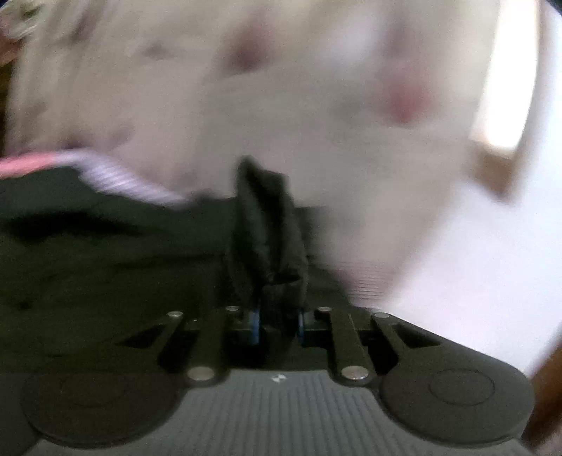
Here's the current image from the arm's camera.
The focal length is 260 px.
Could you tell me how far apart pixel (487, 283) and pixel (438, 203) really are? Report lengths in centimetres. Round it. 23cm
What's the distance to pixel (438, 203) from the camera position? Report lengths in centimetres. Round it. 41cm
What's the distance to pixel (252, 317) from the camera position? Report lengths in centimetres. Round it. 10cm
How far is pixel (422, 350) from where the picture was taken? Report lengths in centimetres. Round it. 6cm
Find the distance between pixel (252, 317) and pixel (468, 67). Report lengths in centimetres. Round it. 52cm
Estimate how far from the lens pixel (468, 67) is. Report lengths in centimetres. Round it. 30cm
